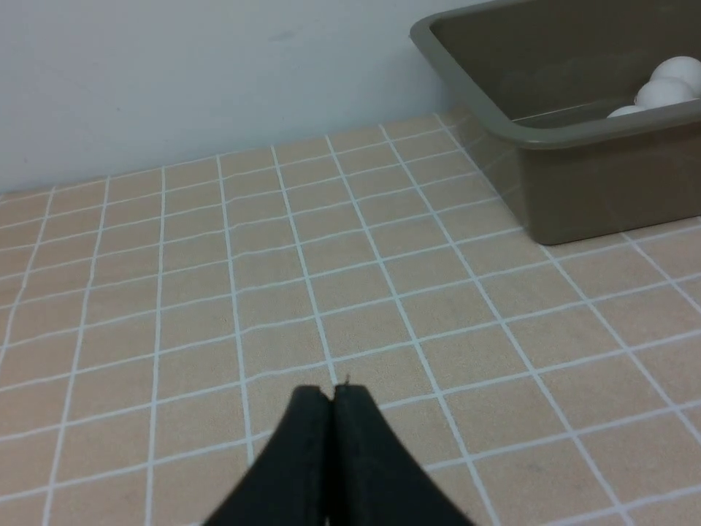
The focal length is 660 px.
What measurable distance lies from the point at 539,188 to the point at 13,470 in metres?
0.309

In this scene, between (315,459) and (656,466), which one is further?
(656,466)

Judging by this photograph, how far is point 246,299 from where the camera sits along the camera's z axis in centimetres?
40.3

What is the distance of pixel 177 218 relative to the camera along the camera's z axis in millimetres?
495

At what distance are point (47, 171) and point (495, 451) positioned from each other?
0.456m

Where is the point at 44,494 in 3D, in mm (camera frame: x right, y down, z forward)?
(-143, 109, 302)

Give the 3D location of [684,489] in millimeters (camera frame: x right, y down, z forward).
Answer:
(132, 90, 269)

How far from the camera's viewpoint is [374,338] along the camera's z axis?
360 millimetres

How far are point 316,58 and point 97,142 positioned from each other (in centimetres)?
20.0

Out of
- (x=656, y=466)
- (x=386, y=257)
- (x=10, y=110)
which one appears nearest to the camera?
(x=656, y=466)

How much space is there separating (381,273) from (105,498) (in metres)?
0.199

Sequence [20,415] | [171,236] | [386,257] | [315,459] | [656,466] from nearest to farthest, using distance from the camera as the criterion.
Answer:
[315,459] < [656,466] < [20,415] < [386,257] < [171,236]

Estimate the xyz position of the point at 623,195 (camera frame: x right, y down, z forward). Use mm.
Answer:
(152, -38, 380)

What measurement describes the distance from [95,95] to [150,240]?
0.150 metres

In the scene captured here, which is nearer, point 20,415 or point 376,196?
point 20,415

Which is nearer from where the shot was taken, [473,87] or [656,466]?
[656,466]

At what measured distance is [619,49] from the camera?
1.736 feet

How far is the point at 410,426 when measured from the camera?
30.9cm

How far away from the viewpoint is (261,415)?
0.326 m

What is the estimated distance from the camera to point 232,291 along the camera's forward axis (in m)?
0.412

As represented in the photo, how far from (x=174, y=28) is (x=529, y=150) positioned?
1.020 ft

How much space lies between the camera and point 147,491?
29.7 cm

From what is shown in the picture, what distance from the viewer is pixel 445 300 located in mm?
379
